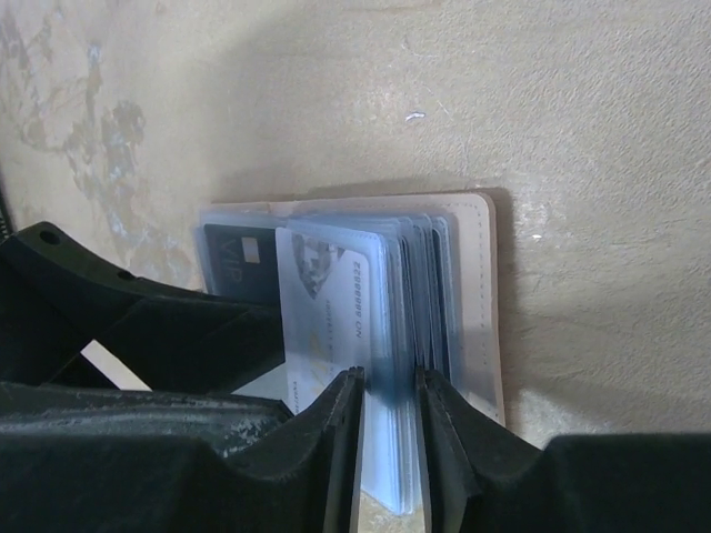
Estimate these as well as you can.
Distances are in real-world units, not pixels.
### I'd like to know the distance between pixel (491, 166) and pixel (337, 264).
It's about 5.6 cm.

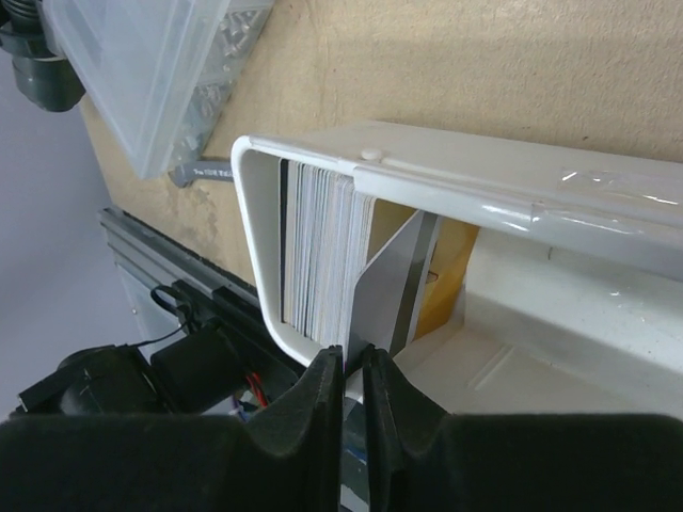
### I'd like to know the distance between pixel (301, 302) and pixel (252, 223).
It's about 3.9 cm.

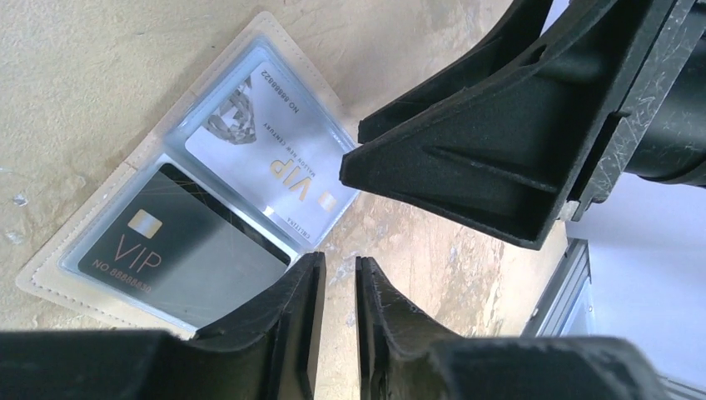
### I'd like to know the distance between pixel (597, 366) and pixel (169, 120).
It's about 17.6 cm.

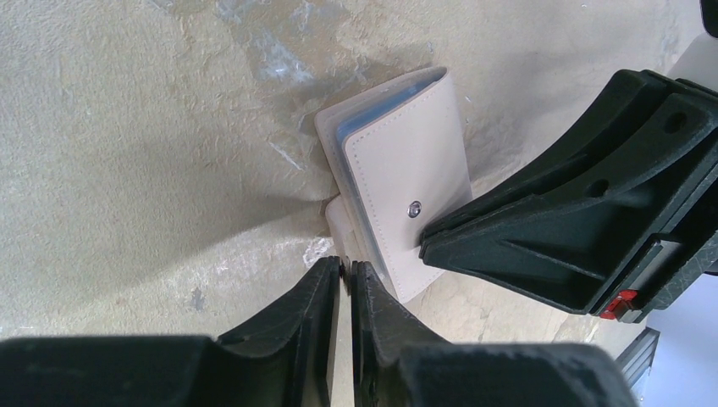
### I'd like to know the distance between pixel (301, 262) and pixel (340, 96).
It's about 8.5 cm.

